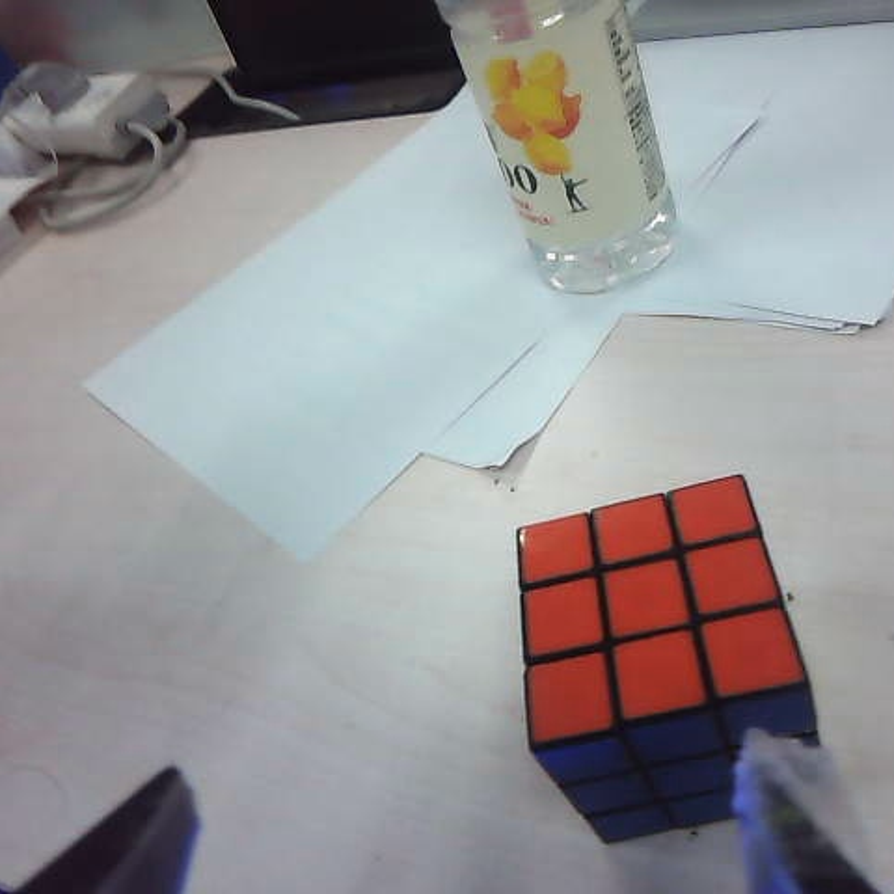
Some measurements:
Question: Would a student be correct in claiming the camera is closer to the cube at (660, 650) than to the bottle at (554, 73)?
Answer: Yes

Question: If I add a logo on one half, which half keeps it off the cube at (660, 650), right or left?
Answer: Left

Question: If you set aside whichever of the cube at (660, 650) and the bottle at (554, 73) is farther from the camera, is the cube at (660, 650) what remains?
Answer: Yes

